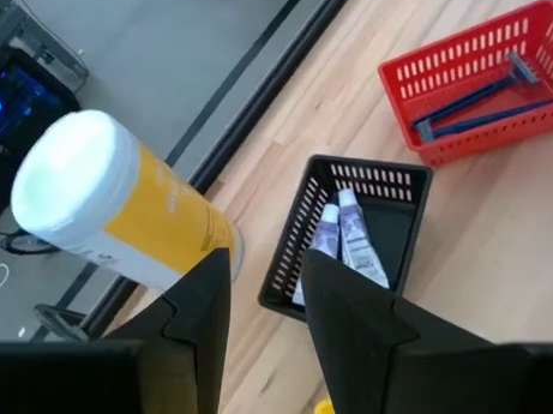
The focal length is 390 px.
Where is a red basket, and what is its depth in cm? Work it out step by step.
Location: (449, 67)
Edge pixels: (478, 26), (523, 138)
Size in pixels = √((523 − 478)² + (138 − 26)²) = 121 px
Physical size ≈ 11.5 cm
Distance = focal length × physical size ÷ size in pixels = 390 × 11.5 ÷ 121 = 37.1 cm
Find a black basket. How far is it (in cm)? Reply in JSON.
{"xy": [390, 185], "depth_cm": 36.0}
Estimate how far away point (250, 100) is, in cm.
51.0
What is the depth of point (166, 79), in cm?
210.7
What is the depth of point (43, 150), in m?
0.308
